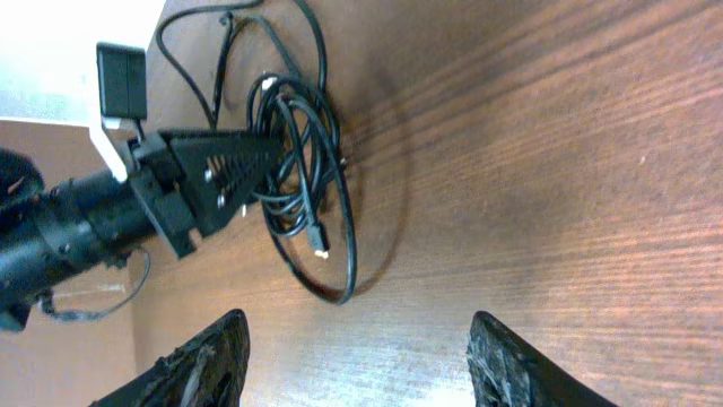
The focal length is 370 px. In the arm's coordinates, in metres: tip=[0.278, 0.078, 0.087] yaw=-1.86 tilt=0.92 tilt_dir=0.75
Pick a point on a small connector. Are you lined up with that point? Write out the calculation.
Small connector: at (314, 230)
Where the gripper would land, going straight down: (528, 280)
Error right in the image ≈ -0.138 m
Error up in the image ≈ 0.013 m
Image right, in the arm's axes = (cos(yaw), sin(yaw)) = (cos(-1.86), sin(-1.86)) = (-0.285, -0.958)
Image up, in the arm's axes = (-sin(yaw), cos(yaw)) = (0.958, -0.285)
Move = error right * image right + error up * image up = -0.138 * (-0.285, -0.958) + 0.013 * (0.958, -0.285) = (0.052, 0.128) m
Goal = tip + move = (0.278, 0.078) + (0.052, 0.128) = (0.330, 0.206) m
Distance to move = sqrt(0.052^2 + 0.128^2) = 0.138 m
Lined up (within 0.02 m)? 0.138 >= 0.02, so no
